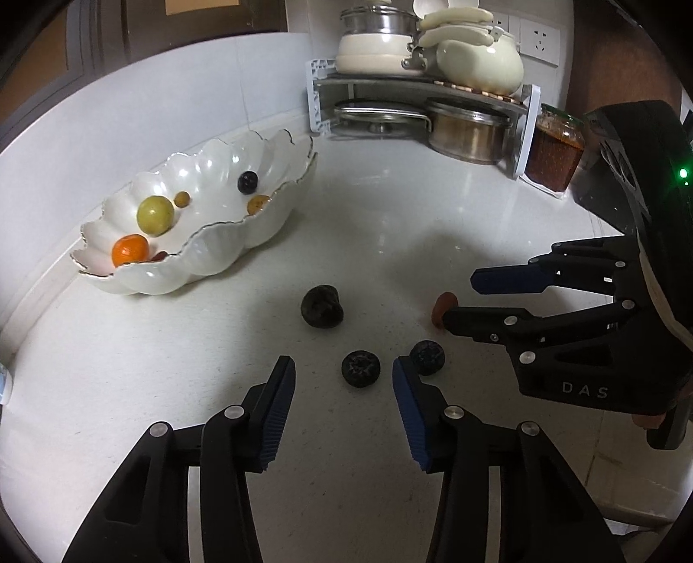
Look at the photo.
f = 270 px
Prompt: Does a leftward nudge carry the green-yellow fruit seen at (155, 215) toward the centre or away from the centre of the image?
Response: away from the centre

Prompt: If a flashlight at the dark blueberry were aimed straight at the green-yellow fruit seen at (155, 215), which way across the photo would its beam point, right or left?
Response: left

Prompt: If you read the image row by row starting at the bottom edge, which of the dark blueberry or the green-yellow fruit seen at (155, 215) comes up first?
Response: the dark blueberry

